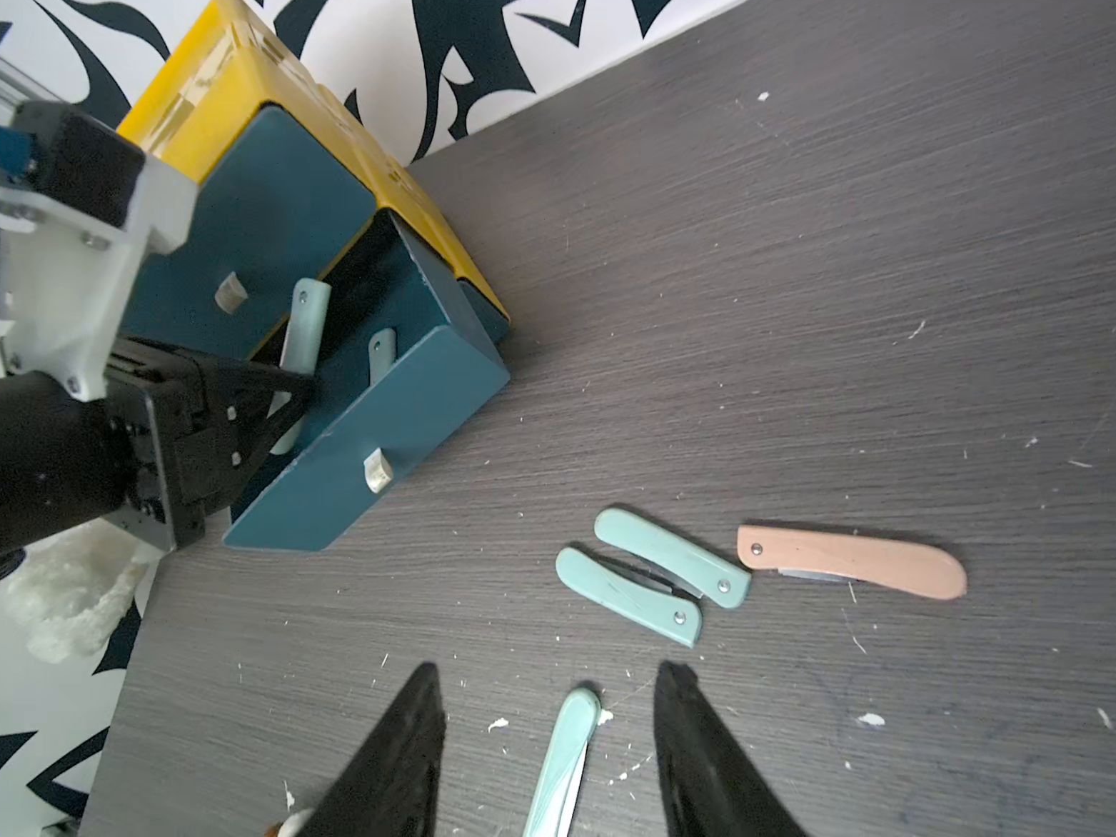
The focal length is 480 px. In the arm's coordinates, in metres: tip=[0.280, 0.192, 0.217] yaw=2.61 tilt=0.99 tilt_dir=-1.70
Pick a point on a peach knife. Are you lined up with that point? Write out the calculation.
Peach knife: pixel (910, 567)
Spot straight below the gripper: (762, 657)
Error right in the image ≈ 0.076 m
Error up in the image ≈ 0.039 m
Image right, in the arm's axes = (cos(yaw), sin(yaw)) = (cos(2.61), sin(2.61)) = (-0.862, 0.507)
Image up, in the arm's axes = (-sin(yaw), cos(yaw)) = (-0.507, -0.862)
Move = error right × image right + error up × image up = 0.076 × (-0.862, 0.507) + 0.039 × (-0.507, -0.862) = (-0.085, 0.005) m
Target = tip + move = (0.280, 0.192) + (-0.085, 0.005) = (0.195, 0.197) m
Distance to move = √((-0.085)² + 0.005²) = 0.085 m
Lined up (within 0.02 m)? 0.085 ≥ 0.02, so no
